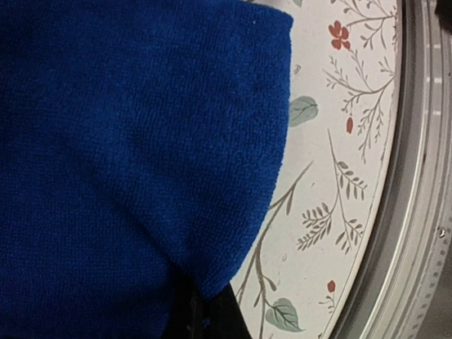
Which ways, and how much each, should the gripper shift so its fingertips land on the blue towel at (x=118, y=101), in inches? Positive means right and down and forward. (-1.0, -2.6, +0.6)
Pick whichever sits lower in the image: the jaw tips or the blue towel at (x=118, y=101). the jaw tips
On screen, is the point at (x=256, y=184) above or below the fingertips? above
